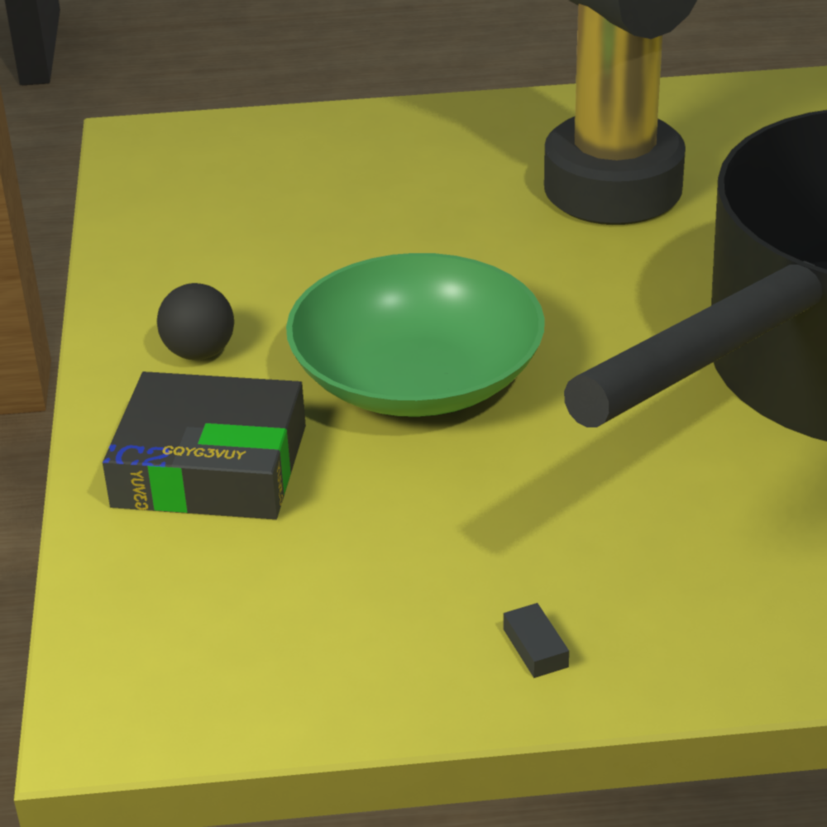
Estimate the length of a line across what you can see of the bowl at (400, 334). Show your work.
True size: about 12.7 cm
Endpoints: (287, 334), (542, 334)
Apparent size = 542 - 287 = 255 px
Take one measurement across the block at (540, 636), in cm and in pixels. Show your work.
True size: about 1.8 cm
Endpoints: (518, 651), (554, 628)
Apparent size = sqrt((554 - 518)^2 + (651 - 628)^2) = 43 px
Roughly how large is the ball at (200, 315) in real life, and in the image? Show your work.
True size: about 3.9 cm
Endpoints: (168, 348), (222, 294)
Apparent size = sqrt((222 - 168)^2 + (348 - 294)^2) = 76 px
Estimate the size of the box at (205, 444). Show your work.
True size: about 8.8 cm
Endpoints: (113, 437), (298, 451)
Apparent size = sqrt((298 - 113)^2 + (451 - 437)^2) = 186 px
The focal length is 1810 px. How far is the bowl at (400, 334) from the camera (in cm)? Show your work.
Distance = focal length * true size / apparent size = 1810 * 12.7 / 255 = 90.1 cm
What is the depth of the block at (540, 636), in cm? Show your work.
Distance = focal length * true size / apparent size = 1810 * 1.8 / 43 = 75.8 cm
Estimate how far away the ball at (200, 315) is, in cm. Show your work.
Distance = focal length * true size / apparent size = 1810 * 3.9 / 76 = 92.9 cm
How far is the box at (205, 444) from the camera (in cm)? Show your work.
Distance = focal length * true size / apparent size = 1810 * 8.8 / 186 = 85.6 cm
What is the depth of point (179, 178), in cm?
109.2
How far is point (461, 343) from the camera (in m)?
0.94
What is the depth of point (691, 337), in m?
0.75
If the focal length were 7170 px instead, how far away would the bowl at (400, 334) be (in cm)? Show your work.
Distance = focal length * true size / apparent size = 7170 * 12.7 / 255 = 357.1 cm
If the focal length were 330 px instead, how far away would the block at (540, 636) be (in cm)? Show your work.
Distance = focal length * true size / apparent size = 330 * 1.8 / 43 = 13.8 cm
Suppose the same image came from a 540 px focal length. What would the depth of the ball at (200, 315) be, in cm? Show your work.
Distance = focal length * true size / apparent size = 540 * 3.9 / 76 = 27.7 cm
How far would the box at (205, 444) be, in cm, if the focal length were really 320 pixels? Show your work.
Distance = focal length * true size / apparent size = 320 * 8.8 / 186 = 15.1 cm
